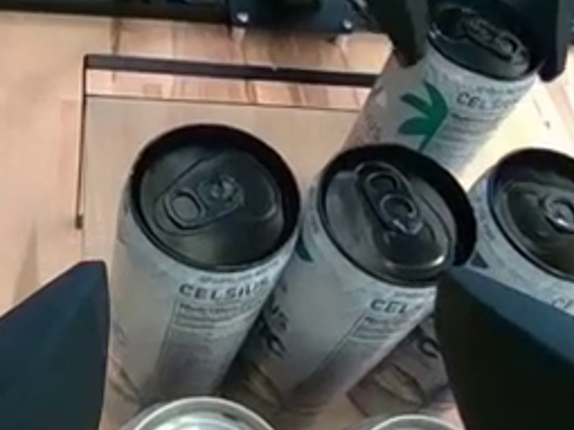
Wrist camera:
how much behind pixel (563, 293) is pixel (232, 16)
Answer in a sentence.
The additional distance from the camera to pixel (232, 16), beyond pixel (563, 293), is 444 mm.
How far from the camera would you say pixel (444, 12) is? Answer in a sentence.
The depth of pixel (444, 12) is 306 mm.
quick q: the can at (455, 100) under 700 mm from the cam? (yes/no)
yes
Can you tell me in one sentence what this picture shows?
Several drink cans with black or silver tops stand close together on a light wooden surface, with dark gripper fingers at the edges and another dark gripper near the top right.
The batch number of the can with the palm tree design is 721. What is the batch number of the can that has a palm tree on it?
The batch number of that can is 721.
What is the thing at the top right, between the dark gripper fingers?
It is a Celsius drink can with a black top and a green palm tree design.
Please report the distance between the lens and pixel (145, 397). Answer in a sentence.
In camera coordinates, pixel (145, 397) has a depth of 294 mm.
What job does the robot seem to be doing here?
Picking up or arranging drink cans
